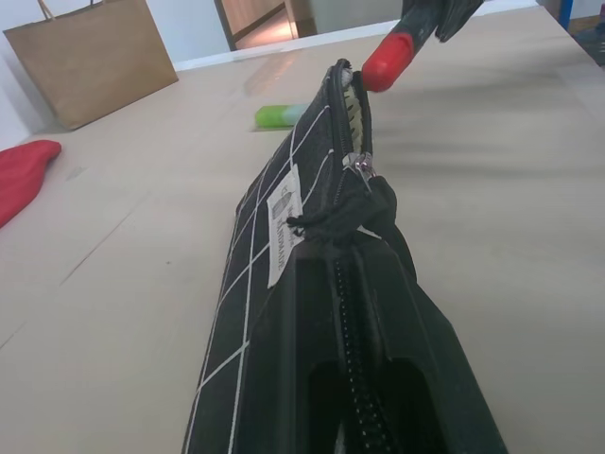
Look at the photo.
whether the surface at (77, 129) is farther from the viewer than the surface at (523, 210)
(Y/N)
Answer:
Y
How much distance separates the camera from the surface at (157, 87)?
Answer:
About 685 millimeters
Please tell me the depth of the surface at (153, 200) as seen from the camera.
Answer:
About 342 millimeters
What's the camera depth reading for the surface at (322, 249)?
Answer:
About 78 millimeters
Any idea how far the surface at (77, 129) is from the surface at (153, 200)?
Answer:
About 409 millimeters
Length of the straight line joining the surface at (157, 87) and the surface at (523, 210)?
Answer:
About 664 millimeters
